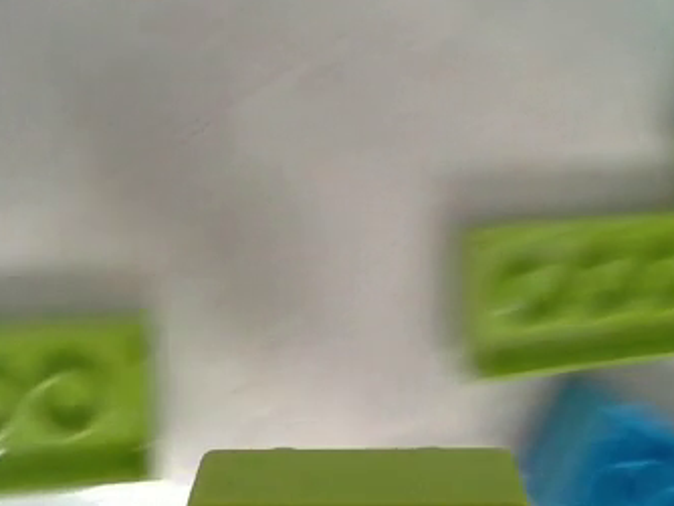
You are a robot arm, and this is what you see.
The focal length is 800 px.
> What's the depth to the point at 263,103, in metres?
0.155 metres.
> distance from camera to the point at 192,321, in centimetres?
15.9 centimetres.
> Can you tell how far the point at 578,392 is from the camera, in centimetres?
16.9 centimetres.
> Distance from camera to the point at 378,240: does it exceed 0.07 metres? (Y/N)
Y.
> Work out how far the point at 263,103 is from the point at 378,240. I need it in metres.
0.036 metres.
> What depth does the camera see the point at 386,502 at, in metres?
0.071 metres.
